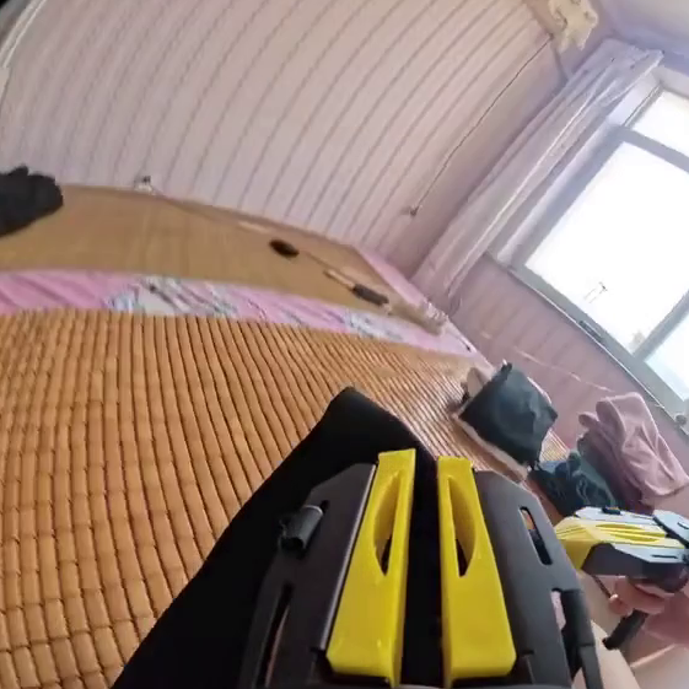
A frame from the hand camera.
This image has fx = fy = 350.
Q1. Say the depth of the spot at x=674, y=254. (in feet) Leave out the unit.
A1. 4.8

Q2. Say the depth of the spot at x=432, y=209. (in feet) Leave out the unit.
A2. 7.8

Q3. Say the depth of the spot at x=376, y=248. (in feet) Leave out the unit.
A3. 7.9

